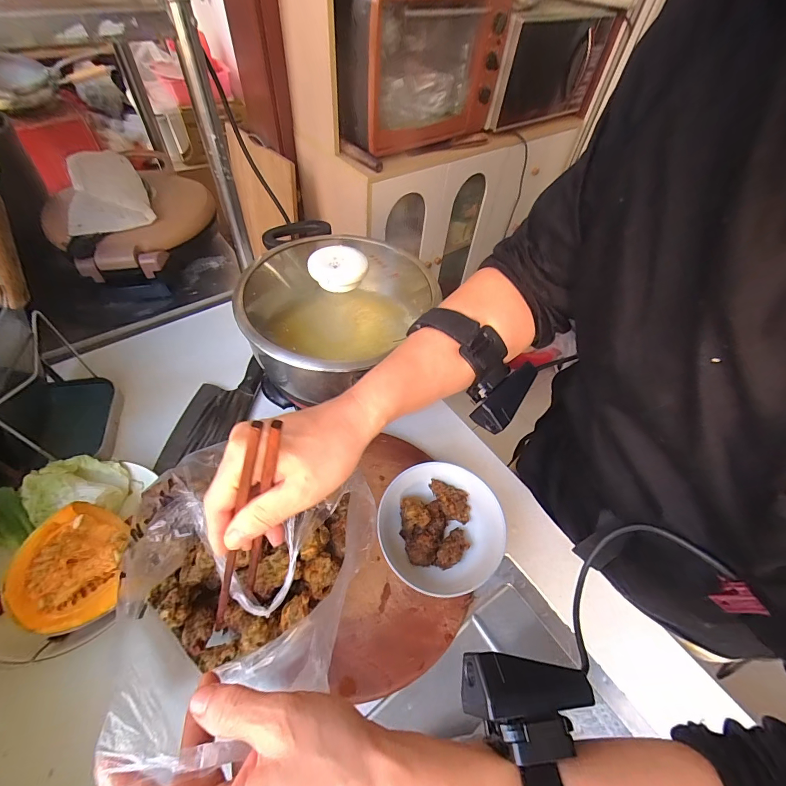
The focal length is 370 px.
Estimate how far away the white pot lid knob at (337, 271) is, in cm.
42.0
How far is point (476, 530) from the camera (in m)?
0.373
